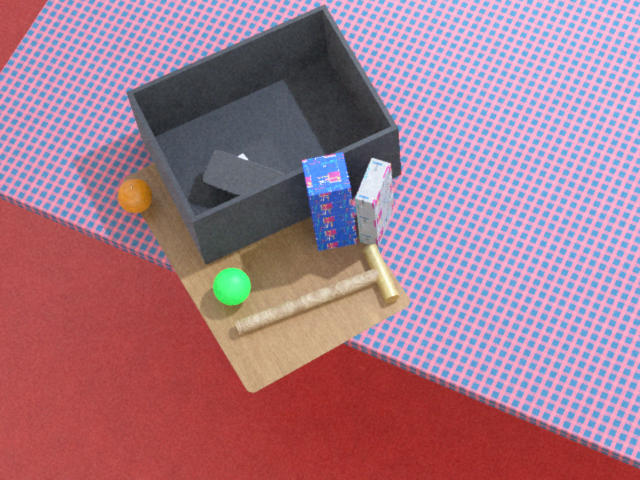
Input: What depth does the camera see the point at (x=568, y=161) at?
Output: approx. 312 cm
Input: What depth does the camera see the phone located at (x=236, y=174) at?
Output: approx. 310 cm
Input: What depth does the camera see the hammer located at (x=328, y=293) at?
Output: approx. 301 cm
